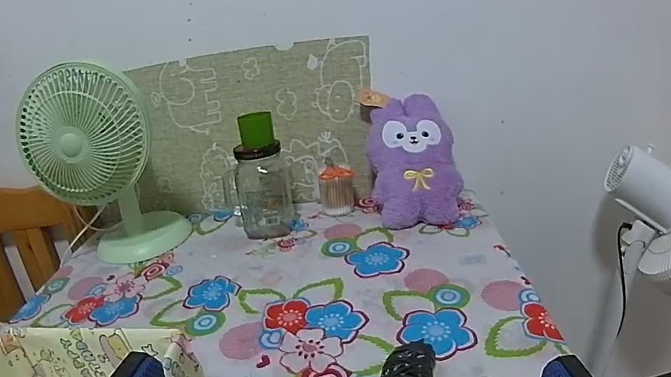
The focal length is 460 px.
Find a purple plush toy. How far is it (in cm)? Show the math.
Position in the image: (420, 185)
Edges: (373, 168), (452, 156)
Apparent size = √((452 - 373)² + (168 - 156)²) = 80 px
Actual size ≈ 12.3 cm
Distance from the camera = focal length · actual size / apparent size = 460 · 12.3 / 80 = 70.7 cm
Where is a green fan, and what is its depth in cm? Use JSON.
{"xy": [81, 117], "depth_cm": 53.5}
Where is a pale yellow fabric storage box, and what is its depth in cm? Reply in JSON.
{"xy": [31, 365], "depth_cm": 35.0}
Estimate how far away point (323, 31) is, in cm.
71.4
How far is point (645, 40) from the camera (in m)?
0.704
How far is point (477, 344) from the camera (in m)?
0.434
